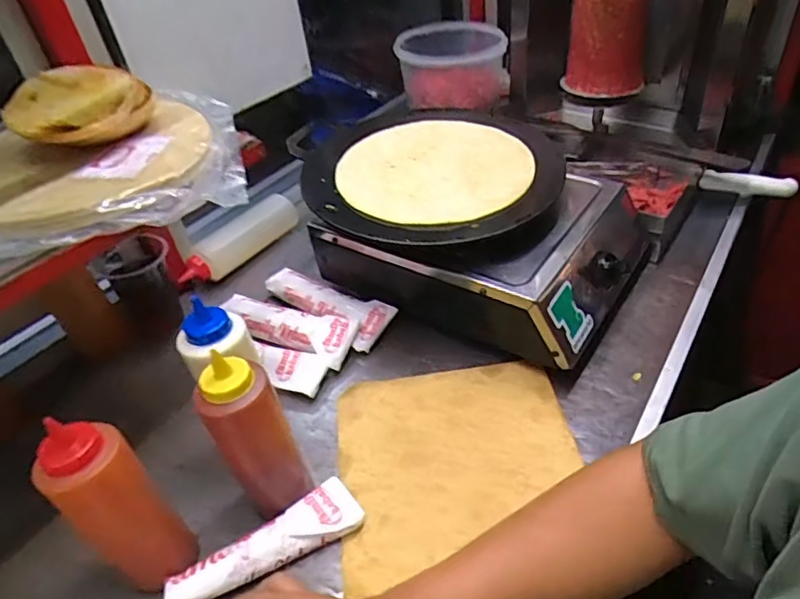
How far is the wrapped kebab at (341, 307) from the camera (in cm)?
77.4
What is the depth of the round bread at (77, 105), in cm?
50.0
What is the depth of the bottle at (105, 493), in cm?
46.9
